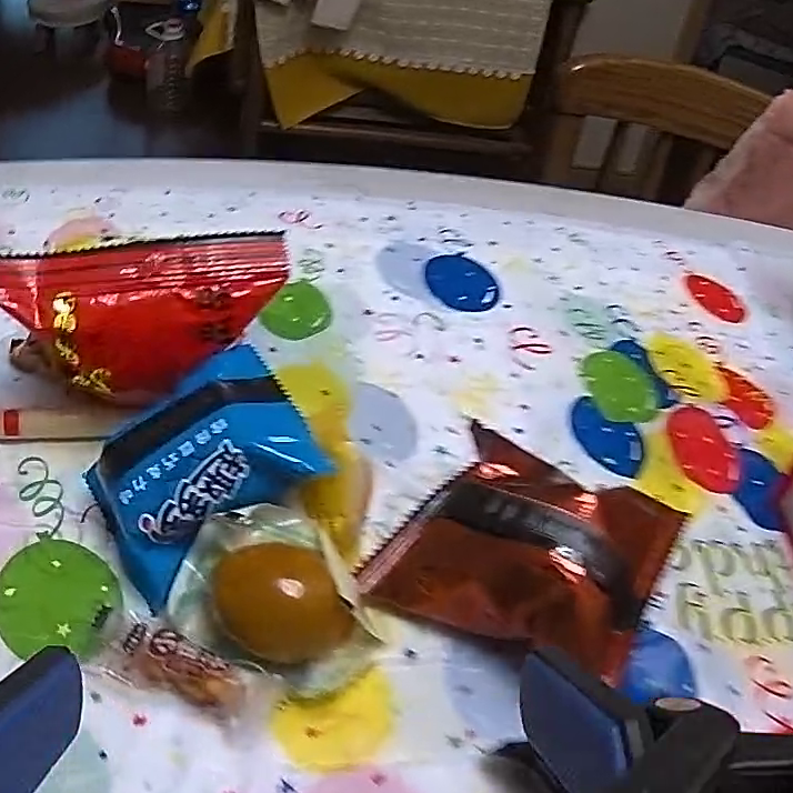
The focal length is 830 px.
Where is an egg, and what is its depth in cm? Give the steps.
Pixel: (277, 600)
Endpoints: (249, 546), (307, 661)
Apparent span = √((307 − 249)² + (661 − 546)²) = 129 px
Actual span ≈ 4.0 cm
Distance from the camera = focal length × actual span ÷ apparent span = 830 × 4.0 ÷ 129 = 25.7 cm
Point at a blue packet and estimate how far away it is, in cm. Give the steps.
Pixel: (221, 444)
Endpoints: (114, 537), (288, 399)
Apparent span = √((288 − 114)² + (537 − 399)²) = 222 px
Actual span ≈ 7.4 cm
Distance from the camera = focal length × actual span ÷ apparent span = 830 × 7.4 ÷ 222 = 27.7 cm
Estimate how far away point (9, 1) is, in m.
2.750
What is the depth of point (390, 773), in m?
0.243
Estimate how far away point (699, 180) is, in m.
0.824
